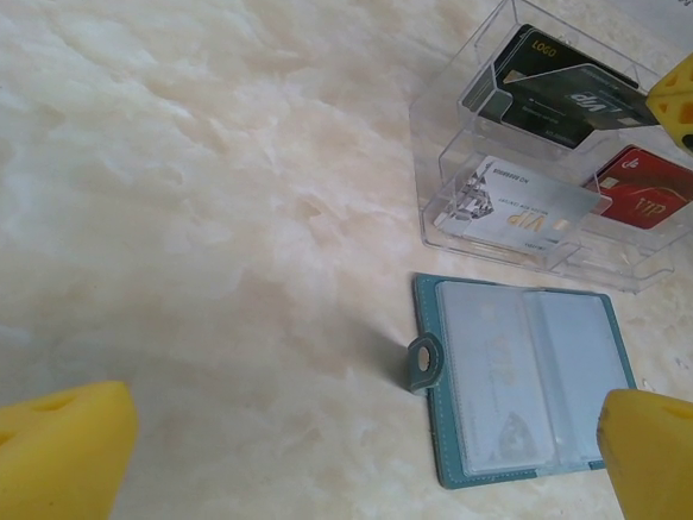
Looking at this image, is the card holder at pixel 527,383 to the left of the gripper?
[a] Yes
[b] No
[b]
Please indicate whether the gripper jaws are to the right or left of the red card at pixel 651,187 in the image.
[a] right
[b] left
[b]
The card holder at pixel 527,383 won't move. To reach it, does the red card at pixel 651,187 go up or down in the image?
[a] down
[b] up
[a]
